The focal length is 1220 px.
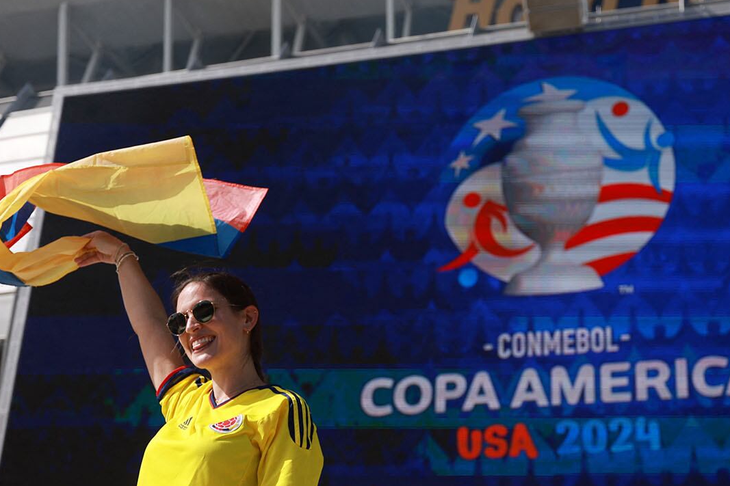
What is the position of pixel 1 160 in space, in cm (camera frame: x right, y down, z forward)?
(-595, -133, 2064)

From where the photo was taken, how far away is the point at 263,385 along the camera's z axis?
10.8ft

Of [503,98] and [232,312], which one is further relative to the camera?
[503,98]

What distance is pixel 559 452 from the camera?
13840mm

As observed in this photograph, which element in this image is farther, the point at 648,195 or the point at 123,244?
the point at 648,195

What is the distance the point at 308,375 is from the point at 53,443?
340 cm

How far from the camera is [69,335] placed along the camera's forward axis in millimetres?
16222

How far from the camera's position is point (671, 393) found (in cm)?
1383

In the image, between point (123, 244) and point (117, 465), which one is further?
point (117, 465)

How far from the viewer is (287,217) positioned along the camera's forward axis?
16157 mm

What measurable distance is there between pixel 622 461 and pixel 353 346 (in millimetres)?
3633

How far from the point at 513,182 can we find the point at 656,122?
1975 mm

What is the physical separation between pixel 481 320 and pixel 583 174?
7.60ft

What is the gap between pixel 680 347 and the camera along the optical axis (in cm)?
1401

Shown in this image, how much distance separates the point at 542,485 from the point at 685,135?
4860mm

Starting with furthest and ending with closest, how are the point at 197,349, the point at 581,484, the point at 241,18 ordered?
1. the point at 241,18
2. the point at 581,484
3. the point at 197,349

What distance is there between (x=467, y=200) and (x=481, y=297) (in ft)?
4.55

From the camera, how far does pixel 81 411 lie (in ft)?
51.4

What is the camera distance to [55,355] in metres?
16.1

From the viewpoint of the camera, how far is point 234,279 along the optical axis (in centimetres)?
333

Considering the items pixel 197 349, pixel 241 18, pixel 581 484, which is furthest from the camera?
pixel 241 18

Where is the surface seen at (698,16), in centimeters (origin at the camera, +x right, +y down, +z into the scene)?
(439, -300, 1597)

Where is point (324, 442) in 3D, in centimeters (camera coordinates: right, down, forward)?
(-49, 242, 1472)
